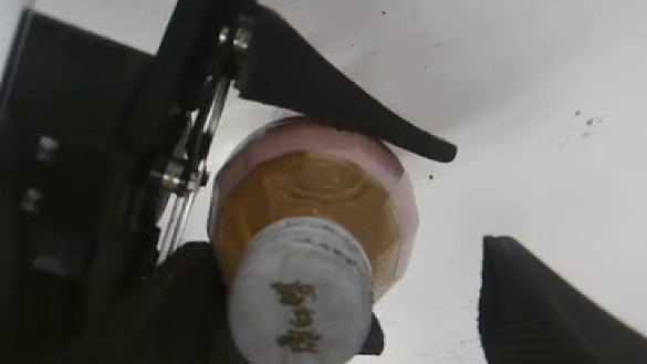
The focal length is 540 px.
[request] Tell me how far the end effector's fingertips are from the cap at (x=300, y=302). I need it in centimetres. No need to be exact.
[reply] 3 cm.
